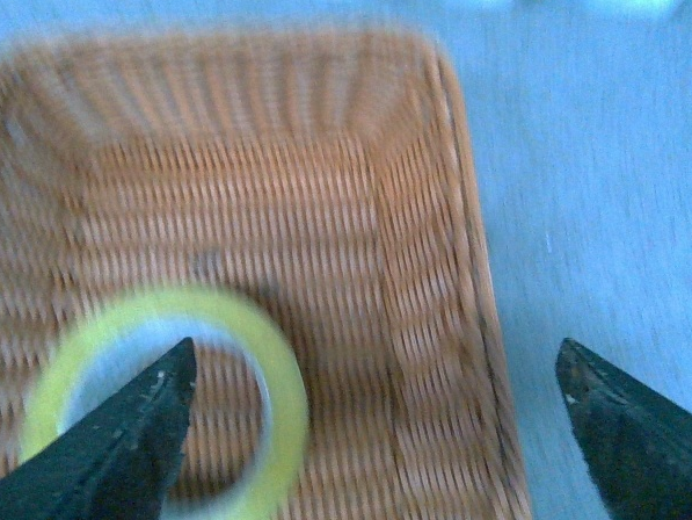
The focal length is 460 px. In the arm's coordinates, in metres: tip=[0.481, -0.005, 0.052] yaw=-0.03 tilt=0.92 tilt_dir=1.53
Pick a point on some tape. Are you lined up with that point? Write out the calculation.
Tape: at (135, 331)
Spot straight below the gripper: (339, 399)
Error right in the picture ≈ -0.085 m
Error up in the picture ≈ 0.021 m
Picture right, in the arm's axes = (cos(yaw), sin(yaw)) = (cos(-0.03), sin(-0.03)) = (1.000, -0.030)
Picture up, in the arm's axes = (-sin(yaw), cos(yaw)) = (0.030, 1.000)
Move = error right * picture right + error up * picture up = -0.085 * (1.000, -0.030) + 0.021 * (0.030, 1.000) = (-0.084, 0.024) m
Target = tip + move = (0.481, -0.005) + (-0.084, 0.024) = (0.397, 0.019) m
Length of the move = sqrt((-0.084)^2 + 0.024^2) = 0.087 m
Lined up (within 0.02 m)? 0.087 >= 0.02, so no
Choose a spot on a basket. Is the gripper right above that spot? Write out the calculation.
Basket: at (289, 168)
Spot straight below the gripper: (339, 399)
Error right in the picture ≈ -0.030 m
Error up in the picture ≈ 0.129 m
Picture right, in the arm's axes = (cos(yaw), sin(yaw)) = (cos(-0.03), sin(-0.03)) = (1.000, -0.030)
Picture up, in the arm's axes = (-sin(yaw), cos(yaw)) = (0.030, 1.000)
Move = error right * picture right + error up * picture up = -0.030 * (1.000, -0.030) + 0.129 * (0.030, 1.000) = (-0.026, 0.130) m
Target = tip + move = (0.481, -0.005) + (-0.026, 0.130) = (0.455, 0.125) m
Length of the move = sqrt((-0.026)^2 + 0.130^2) = 0.133 m
Lined up (within 0.02 m)? 0.133 >= 0.02, so no
